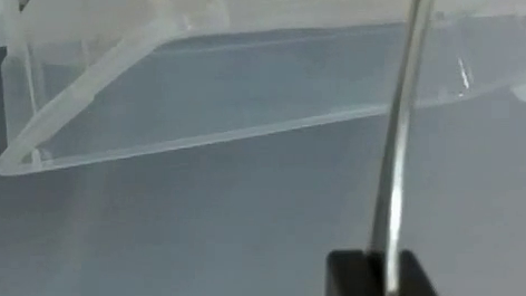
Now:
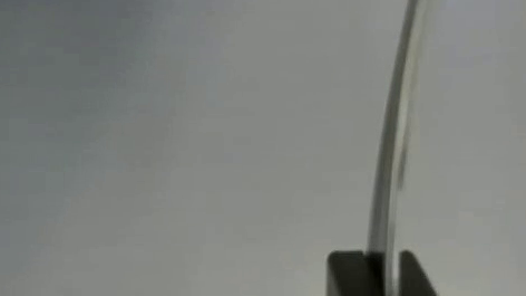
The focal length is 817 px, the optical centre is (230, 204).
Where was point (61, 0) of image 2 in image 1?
[304, 143]
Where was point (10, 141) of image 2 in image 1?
[277, 271]
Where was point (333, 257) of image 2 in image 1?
on the gripper
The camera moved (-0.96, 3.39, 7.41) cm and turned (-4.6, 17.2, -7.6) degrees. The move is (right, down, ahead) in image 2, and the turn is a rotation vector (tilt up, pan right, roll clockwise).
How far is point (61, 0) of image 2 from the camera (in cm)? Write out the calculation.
In image 1: (304, 143)
Lens distortion: small
Corrected for the turn = (304, 143) rotated by (4.6, -17.2, 7.6) degrees = (68, 69)
Disparity in y = 69 - 0 = 69 px
Pixels from centre = 69 - 204 = -135 px
Depth = (focal length * move down - pixels from centre * move ahead) / disparity = (817 * 3.39 - (-135) * 7.41) / 69 = (2769.63 - (-1000.35)) / 69 = 3769.98 / 69 = 54.6 cm
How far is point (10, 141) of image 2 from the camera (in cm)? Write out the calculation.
In image 1: (277, 271)
Lens distortion: small
Corrected for the turn = (277, 271) rotated by (4.6, -17.2, 7.6) degrees = (23, 195)
Disparity in y = 195 - 141 = 54 px
Pixels from centre = 195 - 204 = -9 px
Depth = (focal length * move down - pixels from centre * move ahead) / disparity = (817 * 3.39 - (-9) * 7.41) / 54 = (2769.63 - (-66.69)) / 54 = 2836.32 / 54 = 52.5 cm
